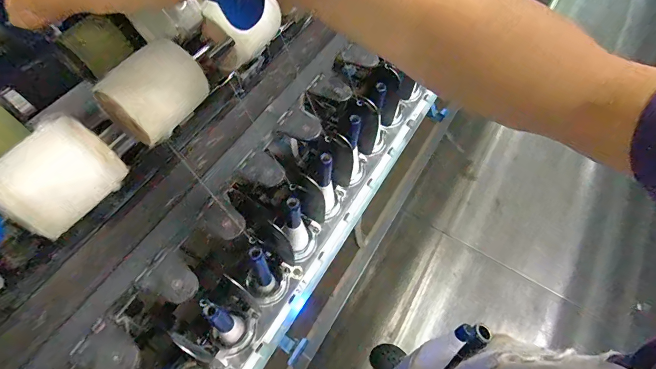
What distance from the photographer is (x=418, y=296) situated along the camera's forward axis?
49.91 inches

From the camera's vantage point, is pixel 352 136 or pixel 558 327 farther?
pixel 558 327

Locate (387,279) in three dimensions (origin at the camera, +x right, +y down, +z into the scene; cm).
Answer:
(20.9, 33.4, 132.0)

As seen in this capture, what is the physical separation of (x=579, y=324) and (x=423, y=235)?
59.0 cm

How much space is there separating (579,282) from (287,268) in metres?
1.183

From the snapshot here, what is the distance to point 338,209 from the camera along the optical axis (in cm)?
55.7

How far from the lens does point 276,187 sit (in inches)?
16.98

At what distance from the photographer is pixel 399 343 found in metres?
1.171

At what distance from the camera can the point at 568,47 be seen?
0.645ft

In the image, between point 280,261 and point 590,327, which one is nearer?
point 280,261

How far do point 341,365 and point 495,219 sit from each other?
785mm

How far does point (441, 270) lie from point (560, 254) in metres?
0.386

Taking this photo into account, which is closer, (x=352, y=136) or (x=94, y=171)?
(x=94, y=171)

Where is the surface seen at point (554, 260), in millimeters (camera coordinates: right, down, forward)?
(760, 253, 1251)

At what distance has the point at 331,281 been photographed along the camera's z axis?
125.9 centimetres

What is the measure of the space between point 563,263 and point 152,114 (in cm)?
139.8

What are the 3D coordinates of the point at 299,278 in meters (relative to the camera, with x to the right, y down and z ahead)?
(-0.038, 0.127, 0.503)

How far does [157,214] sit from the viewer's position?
1.249 feet

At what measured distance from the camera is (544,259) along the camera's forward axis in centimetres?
126.2

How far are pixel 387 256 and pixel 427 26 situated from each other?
1.236 meters

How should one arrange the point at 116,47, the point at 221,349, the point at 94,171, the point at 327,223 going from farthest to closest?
the point at 327,223
the point at 221,349
the point at 116,47
the point at 94,171

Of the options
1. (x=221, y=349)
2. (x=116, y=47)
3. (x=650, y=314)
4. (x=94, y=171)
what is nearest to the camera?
(x=94, y=171)

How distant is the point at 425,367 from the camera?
0.483 m
